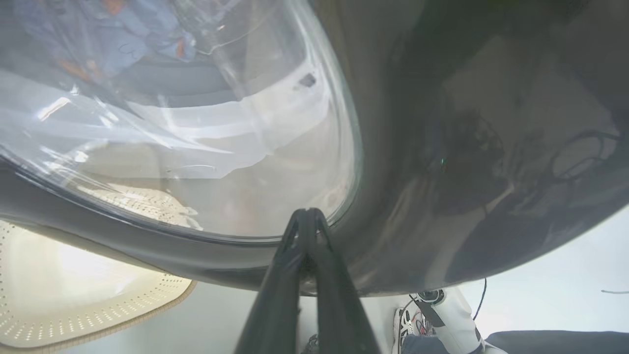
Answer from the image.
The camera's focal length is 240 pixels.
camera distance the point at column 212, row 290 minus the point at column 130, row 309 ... 11.8 cm.
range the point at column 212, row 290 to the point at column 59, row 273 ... 27.3 cm.
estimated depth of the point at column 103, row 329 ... 38.0 cm.
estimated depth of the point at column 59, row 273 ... 38.1 cm.
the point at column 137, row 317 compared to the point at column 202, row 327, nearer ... The point at column 137, row 317.
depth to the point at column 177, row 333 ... 46.9 cm.
